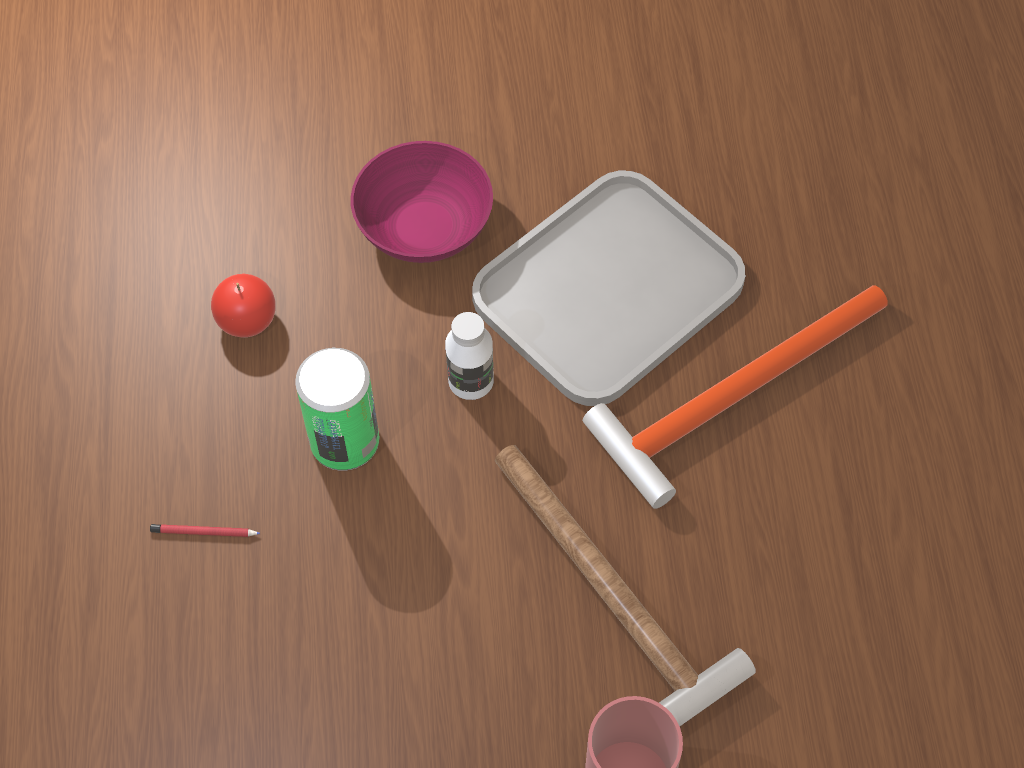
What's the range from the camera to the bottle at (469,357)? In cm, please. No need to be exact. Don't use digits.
one hundred fifty-eight centimetres
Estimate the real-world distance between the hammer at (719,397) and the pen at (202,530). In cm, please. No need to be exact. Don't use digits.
fifty centimetres
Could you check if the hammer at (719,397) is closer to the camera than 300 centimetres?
yes
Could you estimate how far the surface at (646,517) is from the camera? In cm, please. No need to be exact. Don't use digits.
one hundred fifty-nine centimetres
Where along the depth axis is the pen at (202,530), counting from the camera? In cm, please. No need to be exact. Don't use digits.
one hundred fifty-seven centimetres
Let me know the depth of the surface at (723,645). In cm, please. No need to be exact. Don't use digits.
one hundred fifty-two centimetres
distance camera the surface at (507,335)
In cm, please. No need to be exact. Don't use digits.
one hundred sixty-seven centimetres
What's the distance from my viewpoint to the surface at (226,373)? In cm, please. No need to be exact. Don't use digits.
one hundred sixty-seven centimetres
